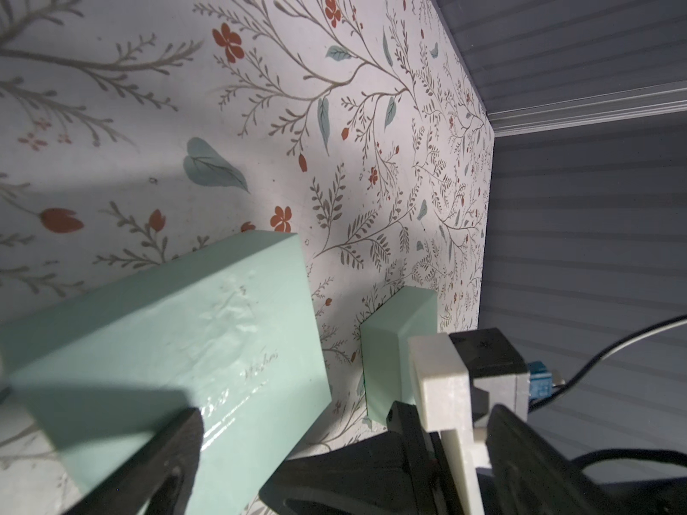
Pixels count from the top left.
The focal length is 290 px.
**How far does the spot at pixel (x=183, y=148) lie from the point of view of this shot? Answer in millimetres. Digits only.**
117

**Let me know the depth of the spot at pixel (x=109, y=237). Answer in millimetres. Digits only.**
99

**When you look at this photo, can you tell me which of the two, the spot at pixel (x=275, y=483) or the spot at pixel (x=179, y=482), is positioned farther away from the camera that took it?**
spot at pixel (x=275, y=483)

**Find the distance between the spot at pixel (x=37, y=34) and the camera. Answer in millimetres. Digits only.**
82

